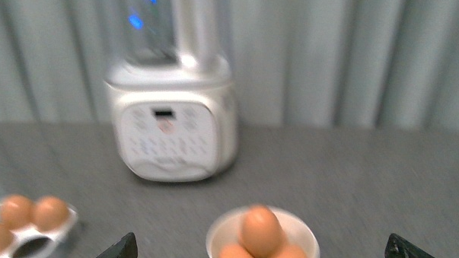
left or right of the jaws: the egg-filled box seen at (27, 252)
left

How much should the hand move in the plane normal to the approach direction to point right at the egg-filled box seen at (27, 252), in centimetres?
left by 24.3 cm and down by 18.2 cm

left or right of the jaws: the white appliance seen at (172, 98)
left

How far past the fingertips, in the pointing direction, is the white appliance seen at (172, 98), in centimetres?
33.6 cm

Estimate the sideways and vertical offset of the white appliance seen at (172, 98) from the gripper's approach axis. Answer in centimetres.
left by 9.0 cm and down by 5.1 cm

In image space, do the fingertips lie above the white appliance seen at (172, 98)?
no

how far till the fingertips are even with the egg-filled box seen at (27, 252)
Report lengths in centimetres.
17.7 cm

